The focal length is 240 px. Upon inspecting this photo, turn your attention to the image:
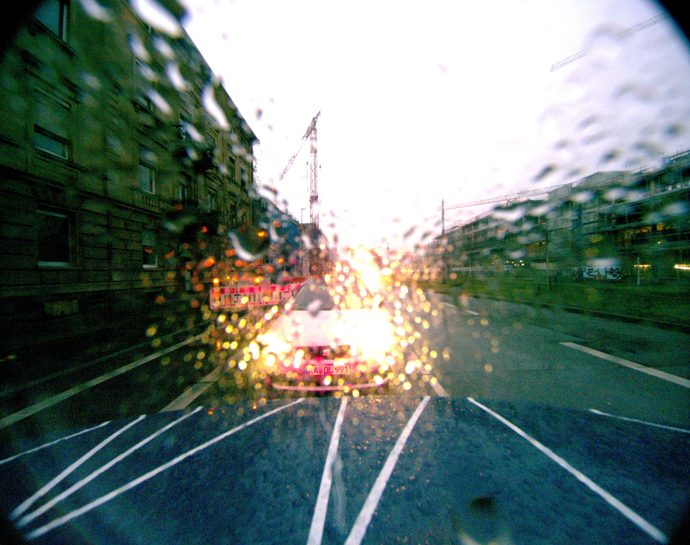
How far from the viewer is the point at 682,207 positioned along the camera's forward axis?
39313 millimetres

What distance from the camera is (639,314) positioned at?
7635 mm

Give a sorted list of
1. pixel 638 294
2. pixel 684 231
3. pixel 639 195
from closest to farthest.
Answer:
pixel 638 294, pixel 684 231, pixel 639 195

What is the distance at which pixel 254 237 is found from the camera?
24.3m

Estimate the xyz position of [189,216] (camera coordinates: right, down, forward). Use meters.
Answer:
(-8.37, -3.13, 12.95)

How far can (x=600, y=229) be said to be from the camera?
1753 inches

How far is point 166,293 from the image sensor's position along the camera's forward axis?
12372mm

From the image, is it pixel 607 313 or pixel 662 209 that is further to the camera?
pixel 662 209

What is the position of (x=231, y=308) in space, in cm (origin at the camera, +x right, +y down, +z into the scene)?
(-498, 143, 1050)

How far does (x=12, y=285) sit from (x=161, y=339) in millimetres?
4630

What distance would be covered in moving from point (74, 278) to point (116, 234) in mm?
2249

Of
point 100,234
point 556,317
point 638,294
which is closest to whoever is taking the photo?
point 556,317

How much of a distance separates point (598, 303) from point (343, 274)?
14344 millimetres

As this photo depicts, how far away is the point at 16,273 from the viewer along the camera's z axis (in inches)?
272

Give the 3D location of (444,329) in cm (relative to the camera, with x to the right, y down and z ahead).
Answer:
(270, 148, 663)

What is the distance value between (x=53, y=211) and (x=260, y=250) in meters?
17.2

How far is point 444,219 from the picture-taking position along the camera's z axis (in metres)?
27.5

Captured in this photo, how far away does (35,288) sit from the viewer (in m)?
7.36

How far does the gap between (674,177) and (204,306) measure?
2570 inches

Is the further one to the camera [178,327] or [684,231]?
[684,231]

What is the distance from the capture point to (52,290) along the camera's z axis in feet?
25.4

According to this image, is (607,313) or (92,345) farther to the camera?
(607,313)

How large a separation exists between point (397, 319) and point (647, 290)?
71.0 feet
